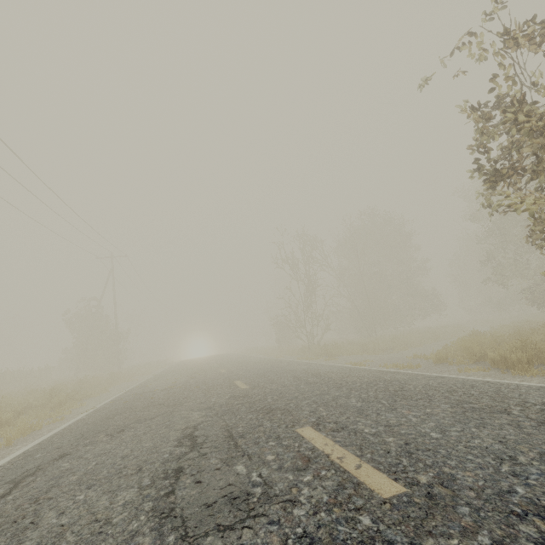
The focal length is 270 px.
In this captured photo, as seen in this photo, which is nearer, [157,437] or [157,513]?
[157,513]

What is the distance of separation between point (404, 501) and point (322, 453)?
862mm

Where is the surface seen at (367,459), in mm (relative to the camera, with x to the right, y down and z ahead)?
(731, 1439, 2098)

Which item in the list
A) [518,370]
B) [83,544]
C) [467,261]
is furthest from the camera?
[467,261]

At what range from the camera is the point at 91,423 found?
200 inches

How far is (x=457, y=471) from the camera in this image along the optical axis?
1785 mm

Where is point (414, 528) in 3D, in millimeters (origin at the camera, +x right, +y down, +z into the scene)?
(695, 1255, 1336)

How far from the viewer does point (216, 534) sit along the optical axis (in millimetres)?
1502

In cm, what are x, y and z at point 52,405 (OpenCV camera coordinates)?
(-709, 429, 878)

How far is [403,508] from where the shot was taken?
58.5 inches

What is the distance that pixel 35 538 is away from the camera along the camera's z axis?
174 cm

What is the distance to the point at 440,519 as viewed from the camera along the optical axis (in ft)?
4.50

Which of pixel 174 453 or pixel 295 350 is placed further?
pixel 295 350

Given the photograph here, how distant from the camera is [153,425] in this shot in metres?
4.12

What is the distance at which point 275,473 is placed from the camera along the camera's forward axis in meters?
2.08

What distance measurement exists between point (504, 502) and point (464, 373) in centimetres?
568

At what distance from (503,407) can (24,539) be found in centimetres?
428

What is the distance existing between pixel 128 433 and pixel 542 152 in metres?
7.47

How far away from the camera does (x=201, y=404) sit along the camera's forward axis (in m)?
5.14

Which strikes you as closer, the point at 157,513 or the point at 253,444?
the point at 157,513

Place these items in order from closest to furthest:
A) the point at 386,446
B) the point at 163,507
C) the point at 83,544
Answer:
the point at 83,544, the point at 163,507, the point at 386,446

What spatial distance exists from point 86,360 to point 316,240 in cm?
2349

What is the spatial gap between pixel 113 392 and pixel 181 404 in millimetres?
8349
